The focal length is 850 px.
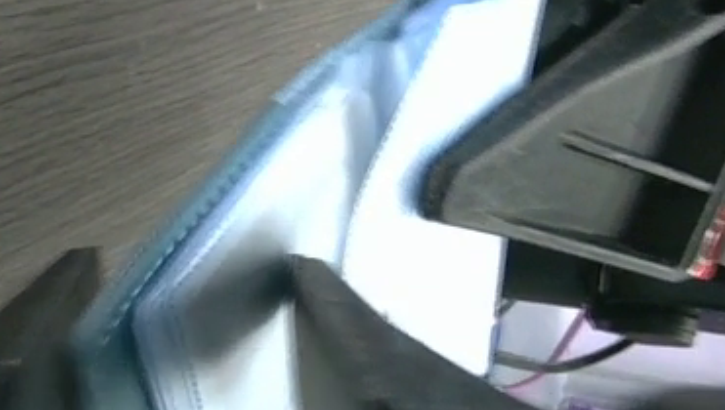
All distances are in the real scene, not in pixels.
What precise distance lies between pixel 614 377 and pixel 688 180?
698 millimetres

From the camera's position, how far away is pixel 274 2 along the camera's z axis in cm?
30.7

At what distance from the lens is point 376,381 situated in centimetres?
8.8

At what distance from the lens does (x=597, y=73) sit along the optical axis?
0.620 feet

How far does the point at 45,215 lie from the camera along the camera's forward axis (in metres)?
0.206

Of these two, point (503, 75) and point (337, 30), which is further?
point (337, 30)

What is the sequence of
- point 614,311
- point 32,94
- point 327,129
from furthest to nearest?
point 614,311
point 32,94
point 327,129

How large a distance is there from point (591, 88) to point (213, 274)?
0.315ft

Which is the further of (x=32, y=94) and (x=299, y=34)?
(x=299, y=34)

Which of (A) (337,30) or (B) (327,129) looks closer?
(B) (327,129)

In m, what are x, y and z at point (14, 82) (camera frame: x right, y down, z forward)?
(-0.084, -0.029, 0.192)

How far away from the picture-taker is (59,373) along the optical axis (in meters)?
0.100

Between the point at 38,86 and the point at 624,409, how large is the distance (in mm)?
774

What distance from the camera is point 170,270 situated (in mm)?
125

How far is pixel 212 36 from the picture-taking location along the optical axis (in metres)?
0.270

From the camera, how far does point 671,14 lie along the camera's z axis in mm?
198

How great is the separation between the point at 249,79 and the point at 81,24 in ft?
0.290

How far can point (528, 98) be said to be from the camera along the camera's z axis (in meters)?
0.183

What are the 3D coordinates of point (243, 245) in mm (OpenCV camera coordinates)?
(-20, 7, 137)

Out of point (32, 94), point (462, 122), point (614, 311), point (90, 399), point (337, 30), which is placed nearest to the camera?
point (90, 399)

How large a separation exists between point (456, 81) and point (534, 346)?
538mm

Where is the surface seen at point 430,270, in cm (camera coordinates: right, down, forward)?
(1.4, 1.4, 18.8)

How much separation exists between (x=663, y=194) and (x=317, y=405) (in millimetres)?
135
